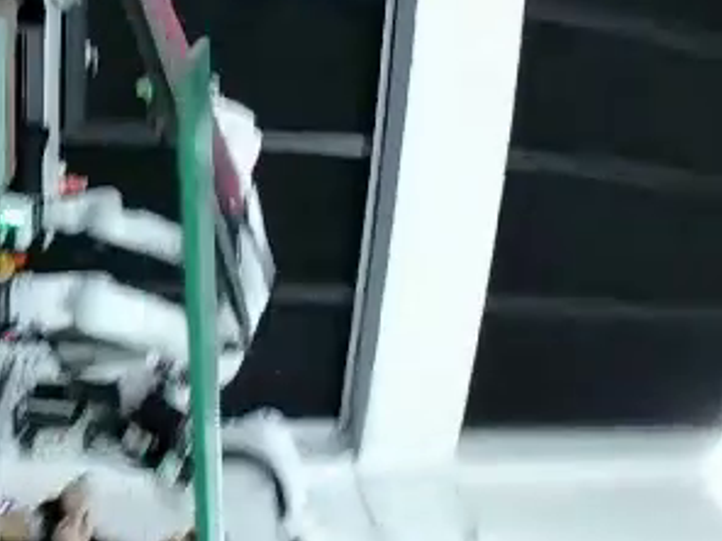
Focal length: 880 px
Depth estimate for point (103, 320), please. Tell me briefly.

Looking through the camera, point (103, 320) is about 6.2 feet away.

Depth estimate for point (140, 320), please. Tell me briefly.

Looking through the camera, point (140, 320) is about 6.2 feet away.

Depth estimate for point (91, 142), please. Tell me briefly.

Looking through the camera, point (91, 142) is about 15.3 feet away.

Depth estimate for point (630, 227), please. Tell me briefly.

Looking through the camera, point (630, 227) is about 18.6 feet away.

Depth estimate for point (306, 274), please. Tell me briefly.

Looking through the camera, point (306, 274) is about 17.1 feet away.

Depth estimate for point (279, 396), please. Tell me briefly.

Looking through the camera, point (279, 396) is about 17.9 feet away.

